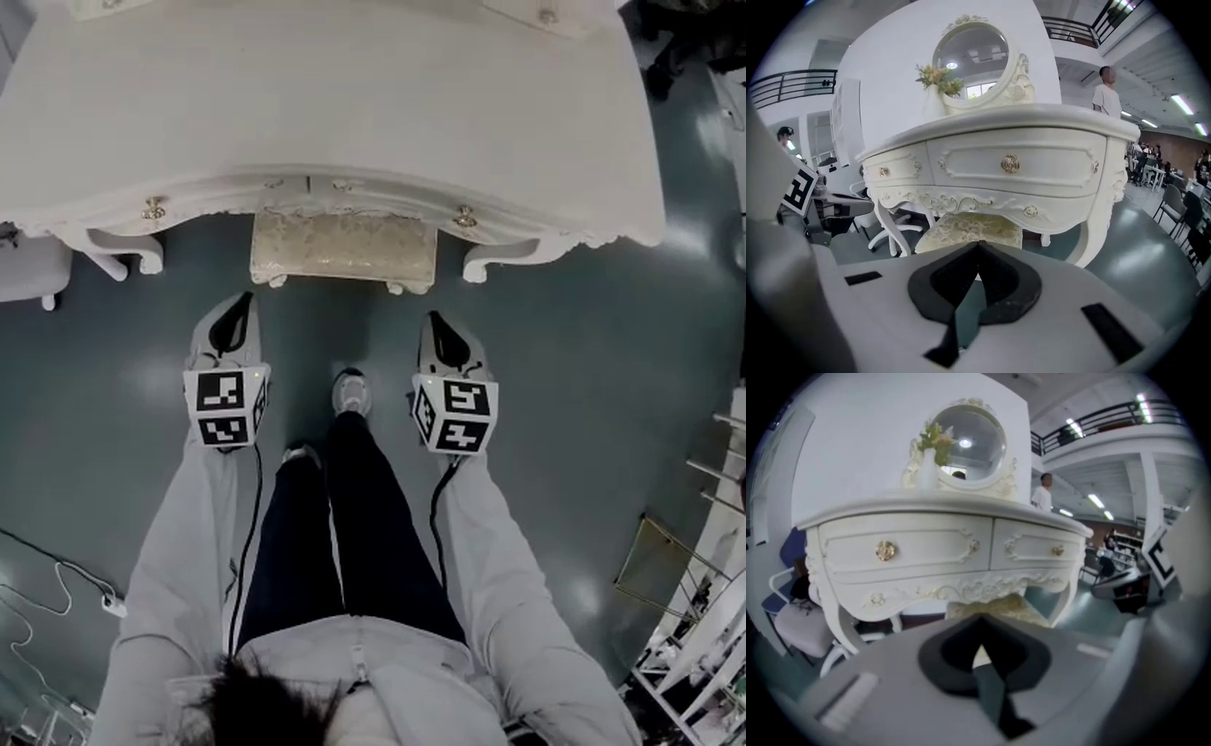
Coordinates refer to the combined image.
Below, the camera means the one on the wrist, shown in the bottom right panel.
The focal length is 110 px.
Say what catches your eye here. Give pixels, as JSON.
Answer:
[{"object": "round mirror", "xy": [971, 442]}, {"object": "stool cushion", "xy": [990, 608]}]

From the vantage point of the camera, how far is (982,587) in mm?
251

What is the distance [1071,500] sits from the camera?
11.754ft

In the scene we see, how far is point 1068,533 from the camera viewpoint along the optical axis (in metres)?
0.275

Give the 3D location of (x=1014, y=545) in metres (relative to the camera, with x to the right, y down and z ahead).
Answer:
(0.084, -0.035, 0.251)

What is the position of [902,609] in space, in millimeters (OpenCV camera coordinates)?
(-164, 105, 193)

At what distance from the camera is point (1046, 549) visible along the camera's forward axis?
27.7 cm

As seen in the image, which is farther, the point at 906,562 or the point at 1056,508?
the point at 1056,508

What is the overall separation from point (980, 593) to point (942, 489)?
0.518 metres

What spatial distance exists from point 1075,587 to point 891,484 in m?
1.023

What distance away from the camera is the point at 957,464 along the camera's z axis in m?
0.470

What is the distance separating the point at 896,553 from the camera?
163mm

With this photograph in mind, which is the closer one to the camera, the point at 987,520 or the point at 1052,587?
the point at 987,520

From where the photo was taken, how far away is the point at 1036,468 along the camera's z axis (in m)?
2.097

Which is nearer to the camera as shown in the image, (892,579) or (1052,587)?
(892,579)

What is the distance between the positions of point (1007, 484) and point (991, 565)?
0.577m

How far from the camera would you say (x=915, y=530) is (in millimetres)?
169

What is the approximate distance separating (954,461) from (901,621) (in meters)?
1.074
